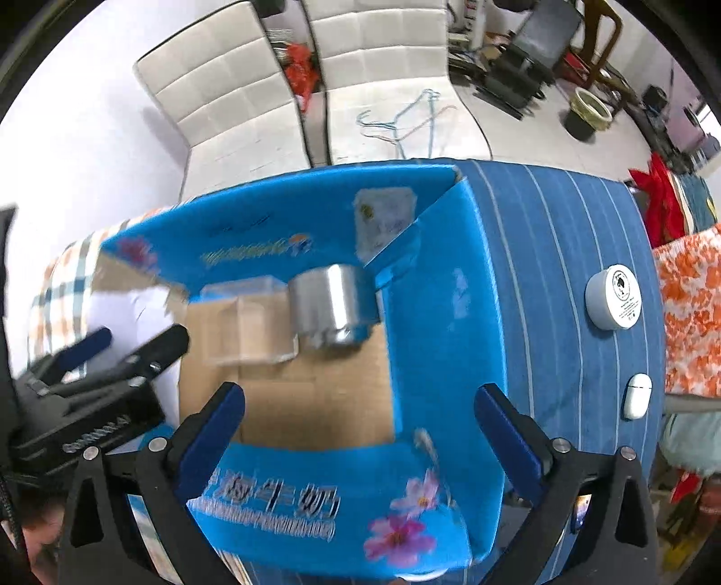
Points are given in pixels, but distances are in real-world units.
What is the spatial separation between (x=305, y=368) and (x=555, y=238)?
0.977 feet

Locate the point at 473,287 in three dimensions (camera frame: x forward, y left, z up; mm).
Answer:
(144, -64, 10)

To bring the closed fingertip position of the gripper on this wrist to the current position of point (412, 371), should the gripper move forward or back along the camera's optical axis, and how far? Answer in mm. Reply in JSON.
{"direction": "forward", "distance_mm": 79}

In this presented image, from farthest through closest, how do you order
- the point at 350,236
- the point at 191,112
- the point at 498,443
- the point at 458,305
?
the point at 191,112 → the point at 350,236 → the point at 458,305 → the point at 498,443

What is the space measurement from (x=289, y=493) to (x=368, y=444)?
0.083 m

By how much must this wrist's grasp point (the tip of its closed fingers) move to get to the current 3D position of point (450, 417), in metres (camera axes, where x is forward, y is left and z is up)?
(0.033, -0.059, -0.036)

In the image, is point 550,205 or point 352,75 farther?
point 352,75

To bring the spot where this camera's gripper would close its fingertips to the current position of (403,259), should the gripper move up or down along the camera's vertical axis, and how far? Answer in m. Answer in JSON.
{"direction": "up", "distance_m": 0.072}

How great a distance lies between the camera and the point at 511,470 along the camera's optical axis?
7.1cm

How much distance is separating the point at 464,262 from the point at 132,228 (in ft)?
0.847

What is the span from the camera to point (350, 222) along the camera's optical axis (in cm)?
18.7

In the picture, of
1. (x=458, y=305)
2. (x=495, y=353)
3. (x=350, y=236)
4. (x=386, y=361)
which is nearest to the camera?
(x=495, y=353)

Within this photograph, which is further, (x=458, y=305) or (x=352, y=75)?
(x=352, y=75)

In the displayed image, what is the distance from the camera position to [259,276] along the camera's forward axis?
0.795ft

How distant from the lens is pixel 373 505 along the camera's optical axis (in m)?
0.168

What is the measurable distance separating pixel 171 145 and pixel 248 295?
1.034m

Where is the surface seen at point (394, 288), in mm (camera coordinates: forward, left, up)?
(227, -31, 14)

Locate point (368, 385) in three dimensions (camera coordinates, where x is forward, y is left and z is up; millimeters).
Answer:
(238, -10, -71)

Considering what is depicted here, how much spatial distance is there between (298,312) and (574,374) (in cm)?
27.8

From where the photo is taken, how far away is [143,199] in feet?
2.286

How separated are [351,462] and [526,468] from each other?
0.183 meters

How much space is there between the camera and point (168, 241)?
0.191 m

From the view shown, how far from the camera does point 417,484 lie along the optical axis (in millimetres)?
177

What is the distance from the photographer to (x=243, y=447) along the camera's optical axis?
23.9cm

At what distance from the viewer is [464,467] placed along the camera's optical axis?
14.4 cm

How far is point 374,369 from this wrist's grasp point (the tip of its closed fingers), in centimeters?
11.2
